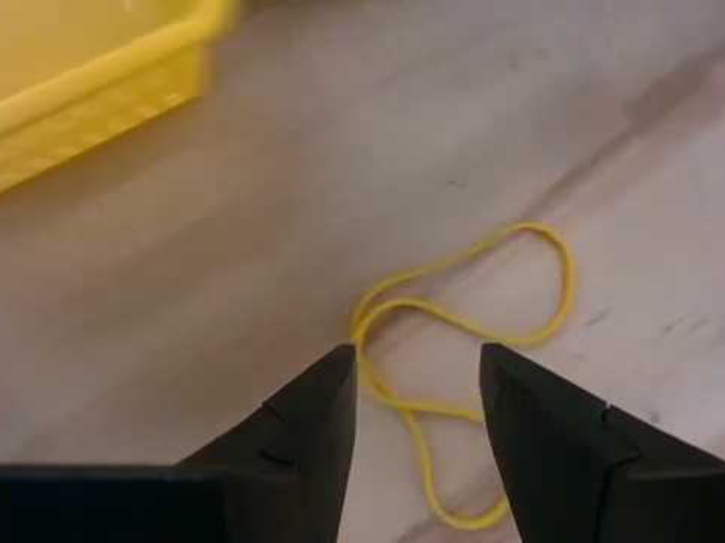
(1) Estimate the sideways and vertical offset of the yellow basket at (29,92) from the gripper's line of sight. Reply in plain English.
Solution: Aiming the tool tip at the yellow basket at (29,92) without moving forward requires 6.5 centimeters to the left and 5.7 centimeters up.
